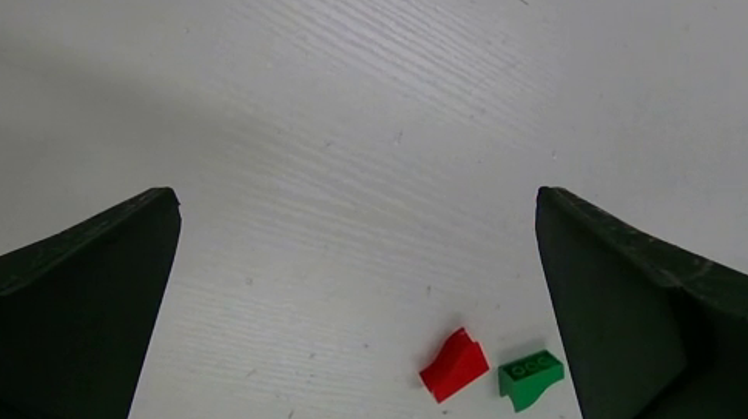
How long is the red lego seen at x=458, y=365 physically?
[1] 0.9 inches
[2] 1.3 inches
[2] 1.3 inches

How far should the jaws open to grab the red lego seen at x=458, y=365?
[1] 0.4 inches
[2] 0.8 inches
[2] 0.8 inches

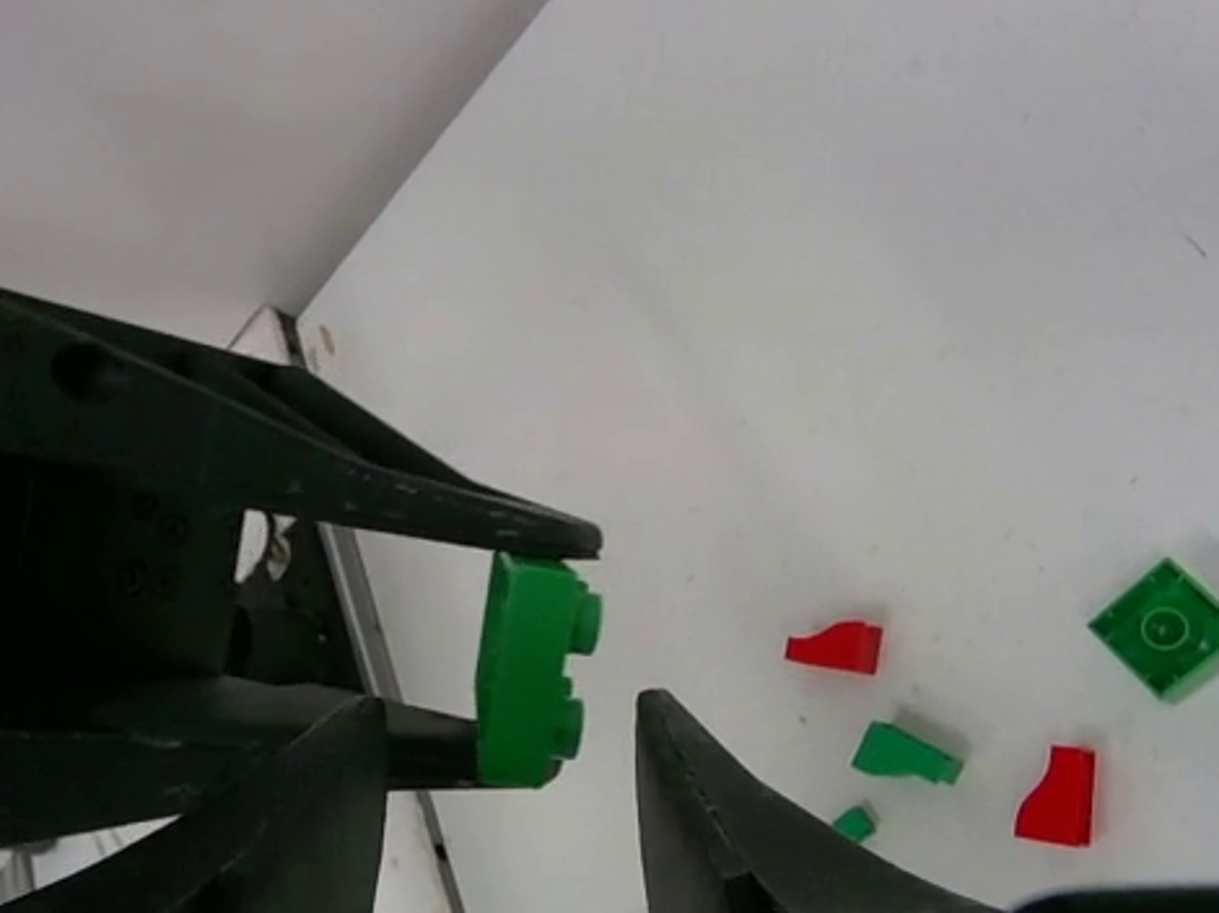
How far should the jaws open to grab the green plastic brick seen at x=1168, y=626?
[1] 0.4 inches
[2] 0.7 inches
[3] 1.3 inches
[4] 2.3 inches
[3] 1.3 inches

